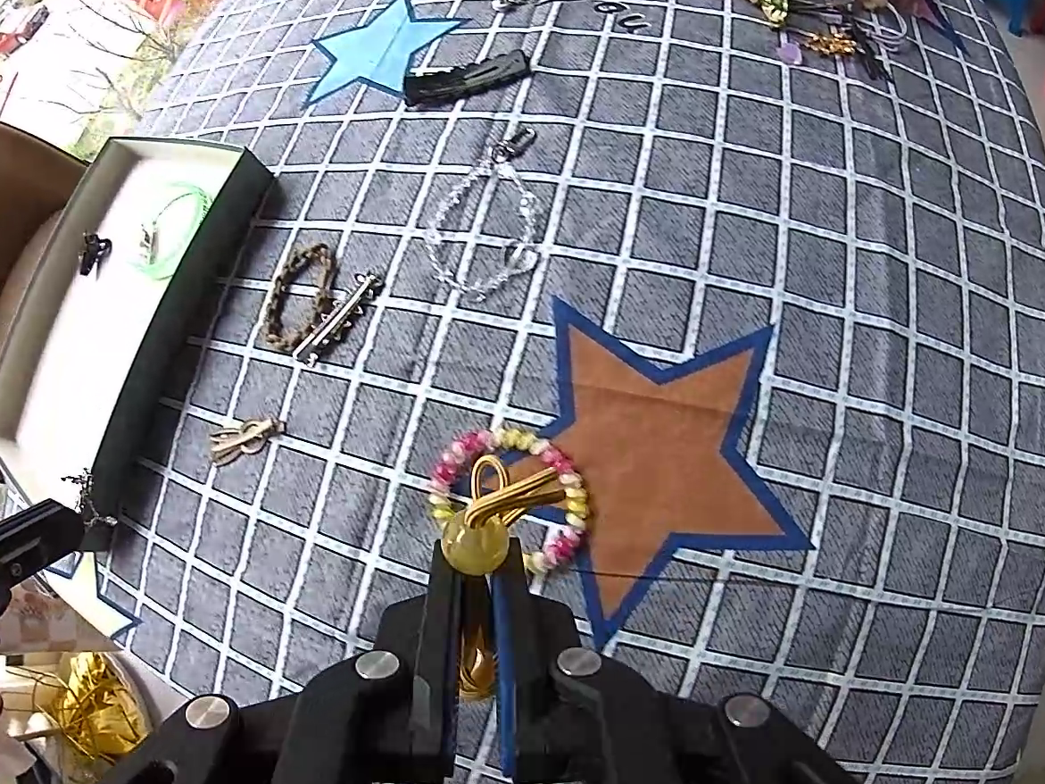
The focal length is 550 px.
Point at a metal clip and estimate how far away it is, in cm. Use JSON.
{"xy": [369, 283], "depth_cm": 28.7}
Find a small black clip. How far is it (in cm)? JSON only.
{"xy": [95, 246], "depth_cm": 36.1}
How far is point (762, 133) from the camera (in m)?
0.248
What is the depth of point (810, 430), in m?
0.215
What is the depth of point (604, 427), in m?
0.244
